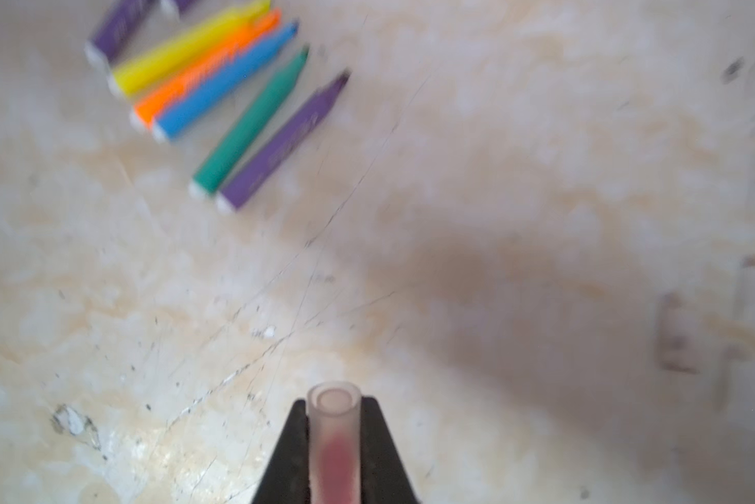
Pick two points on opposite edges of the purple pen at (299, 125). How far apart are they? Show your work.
Real size ≈ 12.8 cm
Edges: (219, 209), (349, 74)
Size in pixels = √((349 − 219)² + (209 − 74)²) = 187 px
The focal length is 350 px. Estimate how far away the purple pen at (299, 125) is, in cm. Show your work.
Depth = focal length × real size ÷ size in pixels = 350 × 12.8 ÷ 187 = 24.0 cm
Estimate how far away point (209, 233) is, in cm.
22.6
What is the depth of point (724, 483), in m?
0.21
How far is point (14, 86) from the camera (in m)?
0.24
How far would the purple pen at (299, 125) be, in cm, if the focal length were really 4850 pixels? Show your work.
Depth = focal length × real size ÷ size in pixels = 4850 × 12.8 ÷ 187 = 332.0 cm
